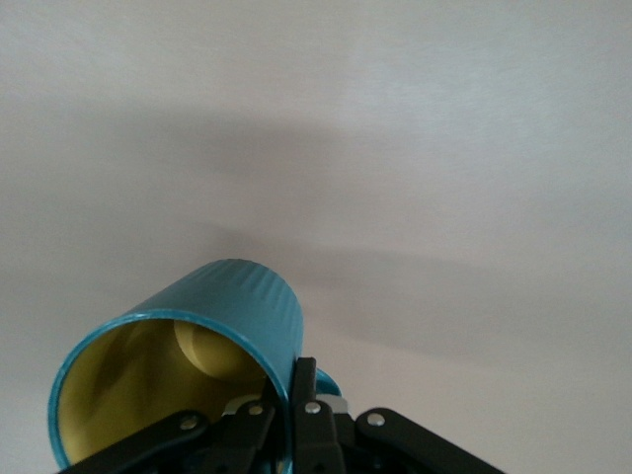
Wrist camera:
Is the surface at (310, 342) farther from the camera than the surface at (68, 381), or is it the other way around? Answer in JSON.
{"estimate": "surface at (310, 342)"}
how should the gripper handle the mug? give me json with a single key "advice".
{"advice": "keep a firm but gentle grip on the wall and turn it upright slowly so it doesn't slip or knock the surface"}
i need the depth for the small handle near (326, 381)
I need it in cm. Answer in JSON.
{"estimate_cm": 22.0}
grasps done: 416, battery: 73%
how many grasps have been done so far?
416 grasps
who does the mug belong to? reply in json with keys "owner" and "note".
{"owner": null, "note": "can't tell who owns it from a photo"}
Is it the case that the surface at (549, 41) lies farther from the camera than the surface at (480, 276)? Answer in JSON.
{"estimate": false}
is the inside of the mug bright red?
no, the inside of the mug is yellow.
